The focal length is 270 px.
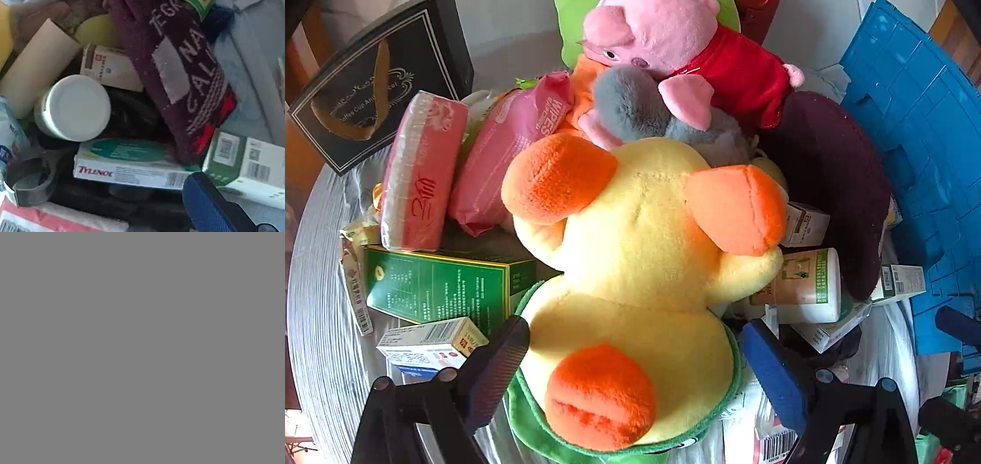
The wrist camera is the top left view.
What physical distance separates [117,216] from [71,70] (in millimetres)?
146

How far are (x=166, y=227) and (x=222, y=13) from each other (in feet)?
0.937

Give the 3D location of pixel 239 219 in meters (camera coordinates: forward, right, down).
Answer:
(0.088, 0.037, 0.037)

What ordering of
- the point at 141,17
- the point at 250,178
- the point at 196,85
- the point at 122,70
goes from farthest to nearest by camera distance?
the point at 122,70 → the point at 196,85 → the point at 250,178 → the point at 141,17

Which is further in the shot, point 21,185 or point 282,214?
point 282,214

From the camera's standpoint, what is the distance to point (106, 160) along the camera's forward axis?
21.2 centimetres

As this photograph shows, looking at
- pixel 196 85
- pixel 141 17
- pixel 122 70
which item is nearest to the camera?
pixel 141 17

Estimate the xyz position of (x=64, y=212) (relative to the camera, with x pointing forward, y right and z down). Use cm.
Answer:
(21.0, -6.2, 8.3)

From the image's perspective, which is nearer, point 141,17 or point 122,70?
point 141,17

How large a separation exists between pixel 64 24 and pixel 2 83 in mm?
88

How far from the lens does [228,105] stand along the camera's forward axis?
24.1 cm

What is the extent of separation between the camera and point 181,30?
0.231 metres

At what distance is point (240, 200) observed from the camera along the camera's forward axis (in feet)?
0.863

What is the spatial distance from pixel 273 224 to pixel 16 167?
0.883 feet

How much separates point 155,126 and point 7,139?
12.9 cm

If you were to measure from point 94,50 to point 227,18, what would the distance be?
0.219m

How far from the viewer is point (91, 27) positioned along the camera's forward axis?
266mm

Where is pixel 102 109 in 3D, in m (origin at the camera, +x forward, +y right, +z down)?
(0.213, -0.032, -0.005)

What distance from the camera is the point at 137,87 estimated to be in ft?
0.823

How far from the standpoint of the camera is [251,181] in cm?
20.1

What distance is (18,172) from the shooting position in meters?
0.209

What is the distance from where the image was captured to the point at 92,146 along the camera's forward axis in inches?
8.91

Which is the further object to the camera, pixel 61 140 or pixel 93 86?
pixel 61 140
